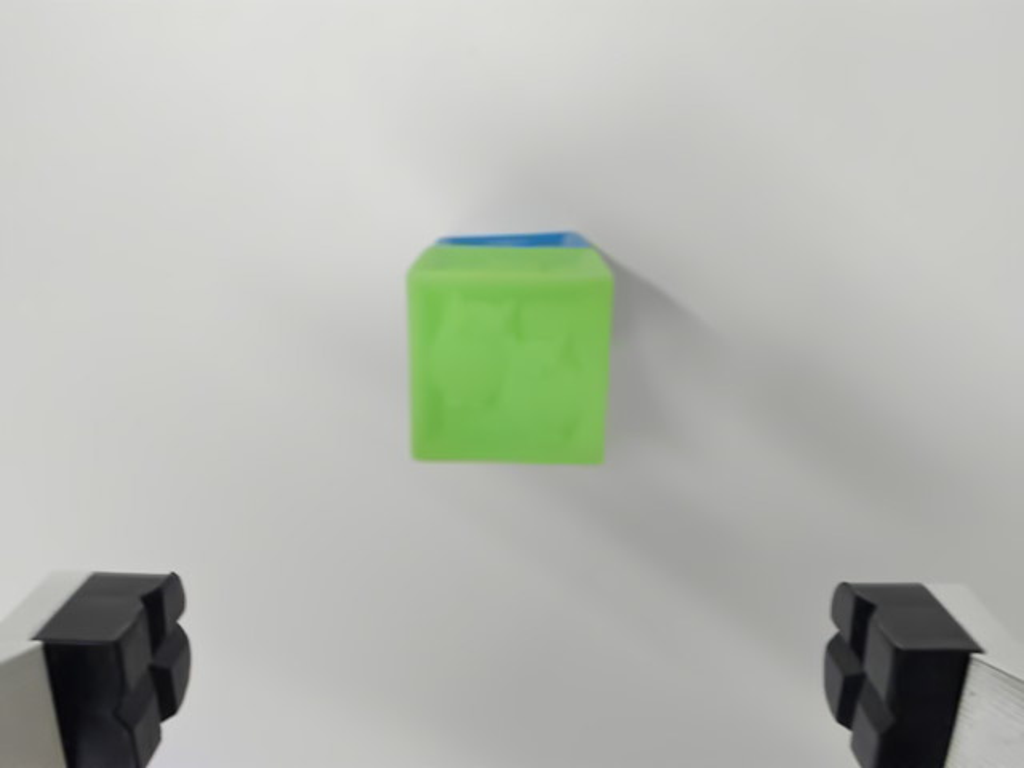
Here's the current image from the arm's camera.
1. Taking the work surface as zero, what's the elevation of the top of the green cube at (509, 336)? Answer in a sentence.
Its top is 10.7 centimeters up.
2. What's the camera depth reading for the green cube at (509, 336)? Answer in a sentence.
I'd estimate 21.3 centimeters.
